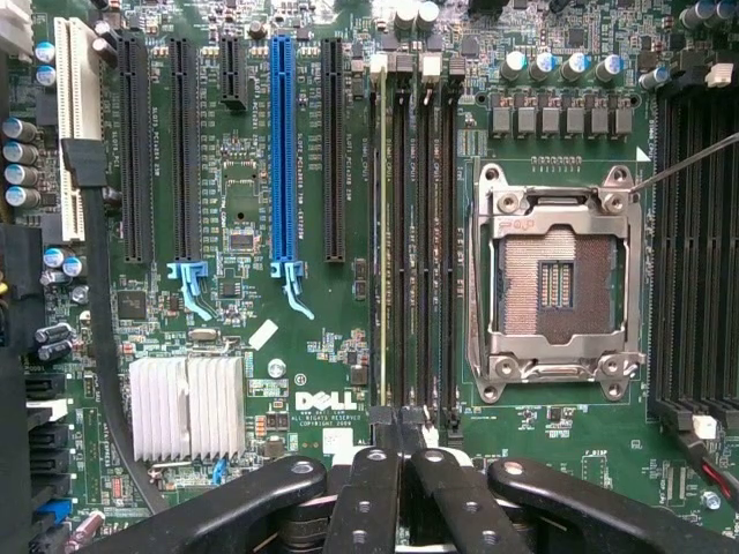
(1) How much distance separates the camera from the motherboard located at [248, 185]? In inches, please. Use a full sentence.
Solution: The motherboard located at [248, 185] is at a depth of 7.6 in.
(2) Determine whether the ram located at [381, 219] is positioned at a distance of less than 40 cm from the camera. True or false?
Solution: True.
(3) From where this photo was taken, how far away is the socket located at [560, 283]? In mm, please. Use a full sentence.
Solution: In this image, the depth of the socket located at [560, 283] is roughly 196 mm.
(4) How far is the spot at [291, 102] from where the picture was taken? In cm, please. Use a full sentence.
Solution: Relative to the camera, the spot at [291, 102] sits at a depth of 18.5 cm.
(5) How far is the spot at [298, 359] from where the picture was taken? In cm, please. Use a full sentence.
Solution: Measured from the camera, the spot at [298, 359] is 19.7 cm away.
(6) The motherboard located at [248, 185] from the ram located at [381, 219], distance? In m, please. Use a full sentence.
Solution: From the motherboard located at [248, 185] to the ram located at [381, 219] it is 0.058 m.
